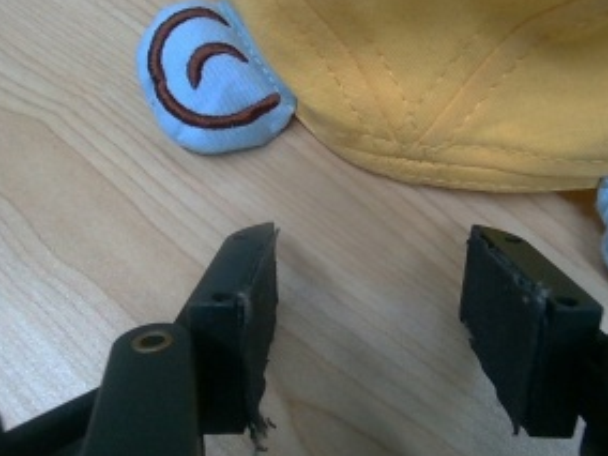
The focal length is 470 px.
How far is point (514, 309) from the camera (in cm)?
7.5
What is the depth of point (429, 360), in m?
0.106
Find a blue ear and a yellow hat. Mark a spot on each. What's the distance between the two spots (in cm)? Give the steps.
Blue ear: at (223, 103), depth: about 11.9 cm
Yellow hat: at (472, 88), depth: about 10.2 cm
Offset in the image plane: about 5.8 cm
Depth offset = 11.9 - 10.2 = 1.7 cm
Straight-line distance = sqrt(offset in the image plane^2 + depth offset^2) = sqrt(5.8^2 + 1.7^2) = 6.0 cm
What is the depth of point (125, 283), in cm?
11.4
